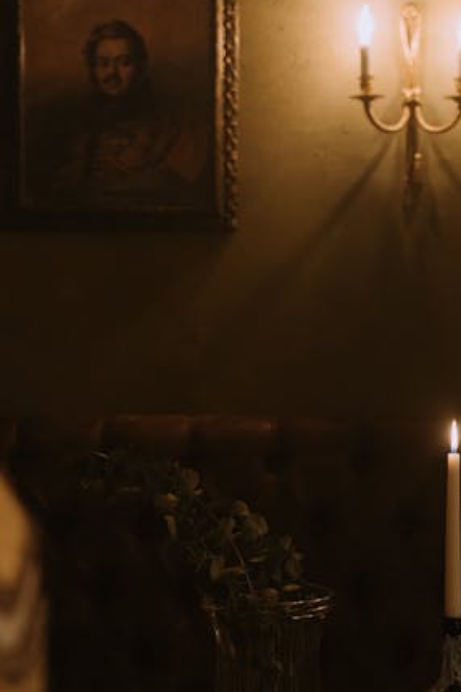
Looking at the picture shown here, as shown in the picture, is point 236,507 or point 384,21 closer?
point 236,507

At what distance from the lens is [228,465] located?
7.88 ft

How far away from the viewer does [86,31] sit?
2.58 m

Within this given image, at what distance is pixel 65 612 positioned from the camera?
7.81 feet

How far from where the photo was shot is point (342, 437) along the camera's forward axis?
95.1 inches

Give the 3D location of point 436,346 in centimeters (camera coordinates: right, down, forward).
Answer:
(40, 0, 258)

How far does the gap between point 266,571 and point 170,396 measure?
0.92 m

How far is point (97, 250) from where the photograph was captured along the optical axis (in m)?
2.59

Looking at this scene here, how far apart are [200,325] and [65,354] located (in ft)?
0.89

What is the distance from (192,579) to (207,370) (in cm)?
45

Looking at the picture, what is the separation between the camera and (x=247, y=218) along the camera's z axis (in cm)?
258

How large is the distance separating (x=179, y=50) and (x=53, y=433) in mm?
777

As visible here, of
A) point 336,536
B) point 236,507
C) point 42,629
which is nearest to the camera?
point 42,629

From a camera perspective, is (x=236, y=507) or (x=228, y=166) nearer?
(x=236, y=507)

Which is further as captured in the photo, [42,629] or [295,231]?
[295,231]

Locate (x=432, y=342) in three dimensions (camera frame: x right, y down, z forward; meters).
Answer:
(0.40, -0.01, 2.58)

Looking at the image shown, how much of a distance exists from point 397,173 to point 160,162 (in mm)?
460

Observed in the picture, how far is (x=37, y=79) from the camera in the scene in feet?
8.50

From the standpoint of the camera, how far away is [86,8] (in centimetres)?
258

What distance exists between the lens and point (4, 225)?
102 inches

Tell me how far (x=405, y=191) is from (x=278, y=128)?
0.91 feet

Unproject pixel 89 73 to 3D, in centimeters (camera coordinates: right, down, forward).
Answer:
(-27, -53, 258)

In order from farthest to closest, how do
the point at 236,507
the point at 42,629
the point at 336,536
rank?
the point at 336,536
the point at 236,507
the point at 42,629
